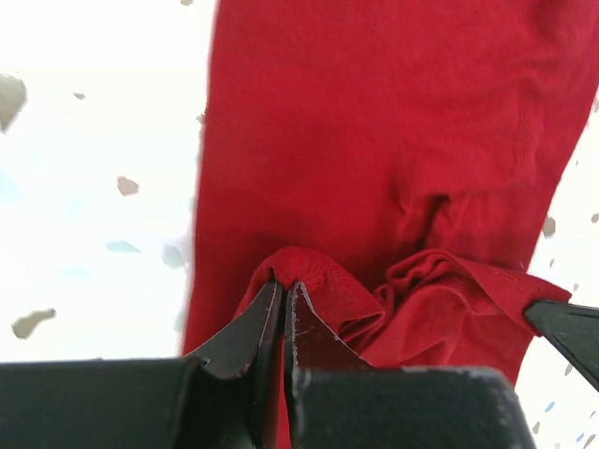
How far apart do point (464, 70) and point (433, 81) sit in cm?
2.2

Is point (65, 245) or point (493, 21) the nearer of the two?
point (65, 245)

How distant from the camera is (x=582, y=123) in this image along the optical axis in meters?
0.26

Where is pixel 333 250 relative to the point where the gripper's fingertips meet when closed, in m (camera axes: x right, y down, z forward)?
(0.024, -0.011, 0.064)

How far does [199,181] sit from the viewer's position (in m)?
0.17

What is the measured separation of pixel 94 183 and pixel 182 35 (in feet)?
0.24

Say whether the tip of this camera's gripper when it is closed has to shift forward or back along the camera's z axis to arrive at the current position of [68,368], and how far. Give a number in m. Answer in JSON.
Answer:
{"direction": "back", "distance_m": 0.115}

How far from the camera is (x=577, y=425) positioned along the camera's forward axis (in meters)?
0.40

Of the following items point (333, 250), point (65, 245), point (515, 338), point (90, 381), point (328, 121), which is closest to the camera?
point (90, 381)

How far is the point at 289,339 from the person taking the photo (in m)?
0.09

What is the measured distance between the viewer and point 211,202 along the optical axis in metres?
0.18

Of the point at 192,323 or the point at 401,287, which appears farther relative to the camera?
the point at 401,287

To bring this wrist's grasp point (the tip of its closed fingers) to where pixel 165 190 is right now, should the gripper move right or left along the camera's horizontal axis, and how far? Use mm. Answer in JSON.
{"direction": "left", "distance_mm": 57}

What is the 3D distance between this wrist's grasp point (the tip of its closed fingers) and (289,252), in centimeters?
1.9

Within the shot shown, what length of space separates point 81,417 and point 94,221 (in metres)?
0.15

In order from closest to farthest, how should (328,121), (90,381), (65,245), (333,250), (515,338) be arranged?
1. (90,381)
2. (65,245)
3. (328,121)
4. (333,250)
5. (515,338)

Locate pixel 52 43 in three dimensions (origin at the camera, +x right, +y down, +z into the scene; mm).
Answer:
(-97, -71, 139)

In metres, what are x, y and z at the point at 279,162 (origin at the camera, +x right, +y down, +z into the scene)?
(-0.013, -0.033, 0.186)

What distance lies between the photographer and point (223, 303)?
7.69 inches

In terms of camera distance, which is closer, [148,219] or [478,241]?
[148,219]

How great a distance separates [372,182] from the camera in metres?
0.21

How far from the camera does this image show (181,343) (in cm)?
19.3

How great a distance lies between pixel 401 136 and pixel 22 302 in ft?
0.67

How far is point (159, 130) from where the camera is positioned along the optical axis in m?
0.16

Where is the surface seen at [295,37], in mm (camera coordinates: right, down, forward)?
(-5, -89, 170)

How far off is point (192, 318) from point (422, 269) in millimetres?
132

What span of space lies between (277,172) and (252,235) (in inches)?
1.38
